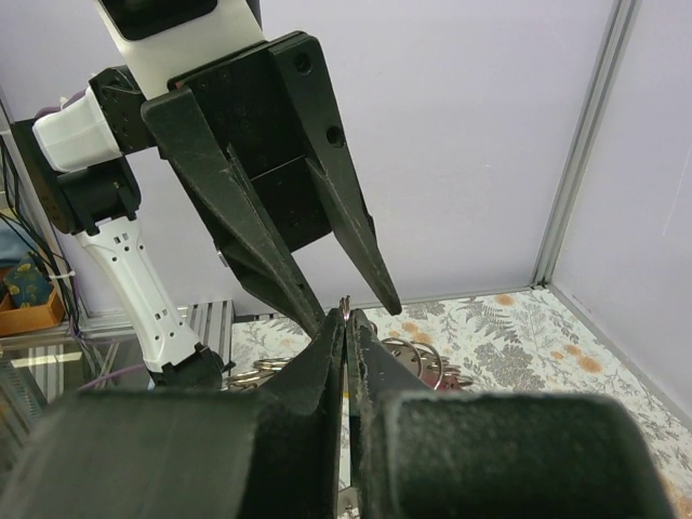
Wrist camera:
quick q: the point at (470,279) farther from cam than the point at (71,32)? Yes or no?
yes
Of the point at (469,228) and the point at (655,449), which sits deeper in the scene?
point at (469,228)
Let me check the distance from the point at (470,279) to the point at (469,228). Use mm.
139
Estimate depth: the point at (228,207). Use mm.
172
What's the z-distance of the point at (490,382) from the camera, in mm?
726
